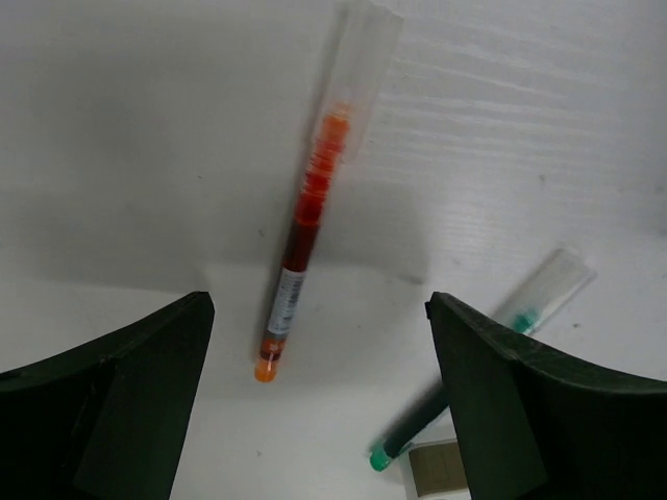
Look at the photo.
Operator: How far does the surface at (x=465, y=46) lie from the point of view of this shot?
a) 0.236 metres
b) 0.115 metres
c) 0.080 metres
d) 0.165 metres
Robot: b
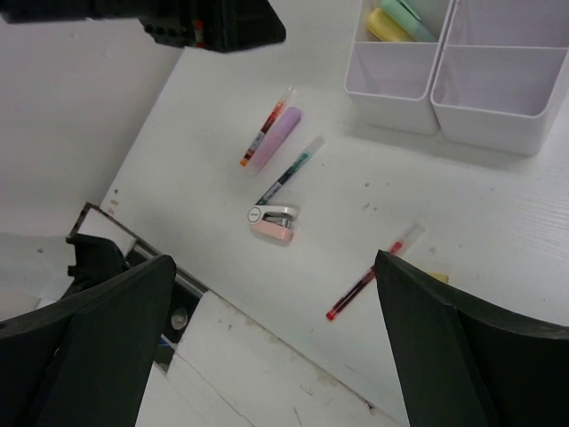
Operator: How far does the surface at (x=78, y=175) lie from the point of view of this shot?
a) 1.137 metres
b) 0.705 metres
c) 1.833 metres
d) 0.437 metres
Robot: b
